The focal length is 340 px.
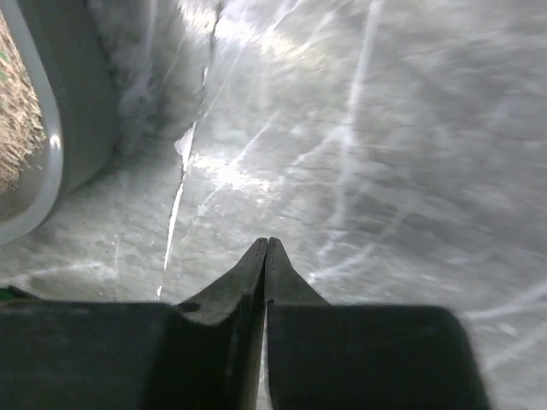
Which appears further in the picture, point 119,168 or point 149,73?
point 119,168

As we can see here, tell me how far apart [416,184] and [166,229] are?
0.148 metres

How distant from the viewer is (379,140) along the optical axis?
6.39 inches

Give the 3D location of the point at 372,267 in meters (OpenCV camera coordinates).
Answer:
(0.051, 0.036, 0.186)

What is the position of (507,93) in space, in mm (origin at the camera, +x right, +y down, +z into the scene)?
(98, -47, 143)

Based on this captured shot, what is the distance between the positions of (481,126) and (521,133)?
17 millimetres

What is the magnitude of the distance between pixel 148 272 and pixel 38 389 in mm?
211

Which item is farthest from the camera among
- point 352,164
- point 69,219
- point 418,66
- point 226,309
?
point 69,219

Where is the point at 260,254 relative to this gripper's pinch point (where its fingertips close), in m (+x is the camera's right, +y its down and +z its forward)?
(-0.002, 0.000, -0.032)

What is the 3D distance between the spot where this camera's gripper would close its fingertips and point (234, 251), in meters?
0.060

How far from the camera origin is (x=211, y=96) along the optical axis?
0.174 metres

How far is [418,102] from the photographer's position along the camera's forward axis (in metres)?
0.152

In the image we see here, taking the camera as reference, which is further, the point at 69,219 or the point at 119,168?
the point at 69,219

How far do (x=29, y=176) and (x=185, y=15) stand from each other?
152mm

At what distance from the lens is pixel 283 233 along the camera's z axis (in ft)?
0.630

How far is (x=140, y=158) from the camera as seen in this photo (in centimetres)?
19.7

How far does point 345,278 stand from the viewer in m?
0.192

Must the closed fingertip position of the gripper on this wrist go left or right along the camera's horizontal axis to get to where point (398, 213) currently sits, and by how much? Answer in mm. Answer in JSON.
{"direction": "right", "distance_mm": 66}

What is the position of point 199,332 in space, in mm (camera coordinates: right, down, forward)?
(-10, 16, 43)

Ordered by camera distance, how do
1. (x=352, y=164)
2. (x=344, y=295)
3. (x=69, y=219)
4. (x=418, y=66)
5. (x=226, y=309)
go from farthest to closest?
(x=69, y=219)
(x=344, y=295)
(x=352, y=164)
(x=418, y=66)
(x=226, y=309)

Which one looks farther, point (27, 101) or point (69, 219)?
point (69, 219)

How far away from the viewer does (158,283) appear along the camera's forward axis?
228 millimetres

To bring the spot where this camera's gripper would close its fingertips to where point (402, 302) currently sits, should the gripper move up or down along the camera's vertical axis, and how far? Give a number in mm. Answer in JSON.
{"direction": "down", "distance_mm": 38}

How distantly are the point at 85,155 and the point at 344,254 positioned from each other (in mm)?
140

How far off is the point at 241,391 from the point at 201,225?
14.1 cm

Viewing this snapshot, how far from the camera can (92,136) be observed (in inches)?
6.22

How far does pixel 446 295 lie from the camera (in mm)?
181
